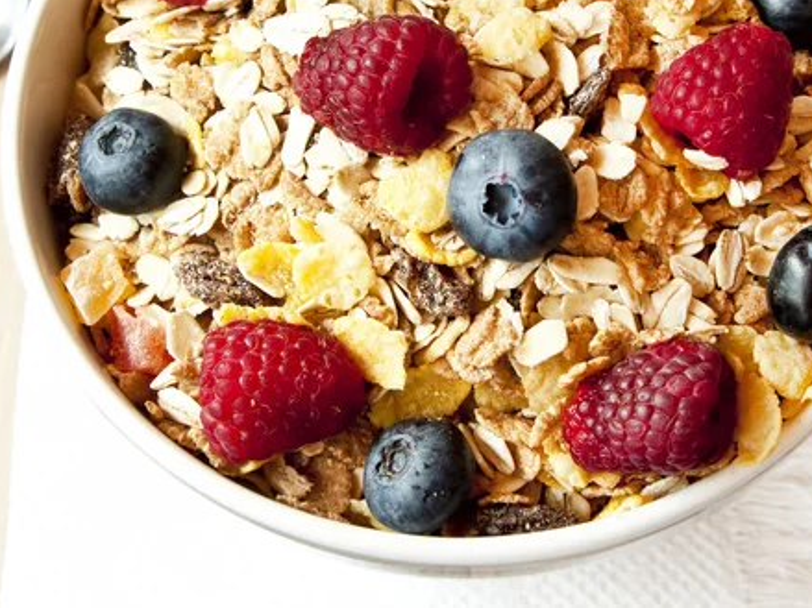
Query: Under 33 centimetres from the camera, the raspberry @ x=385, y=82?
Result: yep
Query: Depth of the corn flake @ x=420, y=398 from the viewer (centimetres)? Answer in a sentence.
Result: The camera is separated from the corn flake @ x=420, y=398 by 27 centimetres.
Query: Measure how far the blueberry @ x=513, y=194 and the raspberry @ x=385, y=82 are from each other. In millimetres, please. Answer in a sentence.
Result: The Euclidean distance from the blueberry @ x=513, y=194 to the raspberry @ x=385, y=82 measures 22 millimetres.
